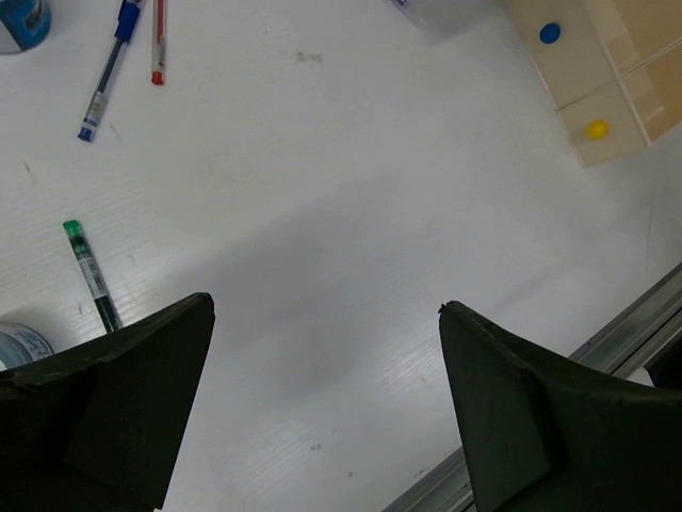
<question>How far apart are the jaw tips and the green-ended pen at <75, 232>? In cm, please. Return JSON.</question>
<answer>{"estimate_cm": 23.8}</answer>
